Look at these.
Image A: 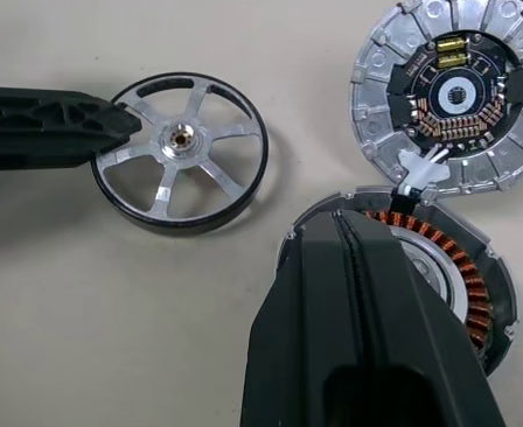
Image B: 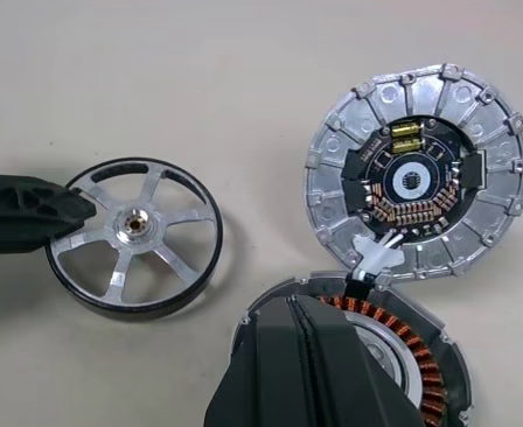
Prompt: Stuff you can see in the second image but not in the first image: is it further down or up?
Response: Up

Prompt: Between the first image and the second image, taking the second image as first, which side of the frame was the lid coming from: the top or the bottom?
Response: The bottom

